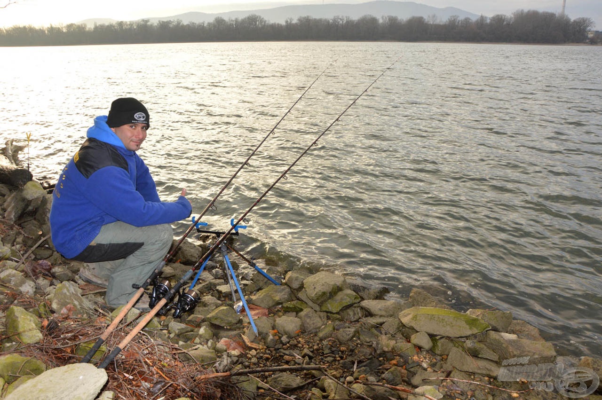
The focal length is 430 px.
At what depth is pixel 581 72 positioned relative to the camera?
32.8m

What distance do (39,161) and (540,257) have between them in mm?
11794

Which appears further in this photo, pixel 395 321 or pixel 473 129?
pixel 473 129

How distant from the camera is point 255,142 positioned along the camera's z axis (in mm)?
12922

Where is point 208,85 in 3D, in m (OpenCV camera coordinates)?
(-5.62, -6.95, 25.98)

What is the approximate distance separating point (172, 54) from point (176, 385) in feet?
210

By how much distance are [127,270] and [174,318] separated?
0.68 metres

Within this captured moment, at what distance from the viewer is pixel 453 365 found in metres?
4.20

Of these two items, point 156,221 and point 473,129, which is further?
point 473,129

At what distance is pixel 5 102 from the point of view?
20891 millimetres

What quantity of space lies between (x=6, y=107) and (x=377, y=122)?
16863mm

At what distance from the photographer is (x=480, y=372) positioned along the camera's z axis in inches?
162

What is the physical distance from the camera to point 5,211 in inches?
249

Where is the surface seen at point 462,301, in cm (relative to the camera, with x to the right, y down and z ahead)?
(219, 138, 581)

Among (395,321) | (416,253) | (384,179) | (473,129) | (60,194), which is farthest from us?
(473,129)

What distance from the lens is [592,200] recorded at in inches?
342

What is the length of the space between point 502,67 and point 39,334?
129 ft

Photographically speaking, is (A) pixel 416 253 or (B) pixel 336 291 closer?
(B) pixel 336 291

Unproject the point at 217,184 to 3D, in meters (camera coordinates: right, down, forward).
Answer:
(-1.92, -0.34, 9.77)

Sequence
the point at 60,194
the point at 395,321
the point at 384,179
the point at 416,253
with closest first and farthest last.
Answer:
the point at 60,194 < the point at 395,321 < the point at 416,253 < the point at 384,179

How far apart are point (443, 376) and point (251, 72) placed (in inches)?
1272

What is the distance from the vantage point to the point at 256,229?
7.86m

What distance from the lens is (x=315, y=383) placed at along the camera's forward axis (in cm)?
370
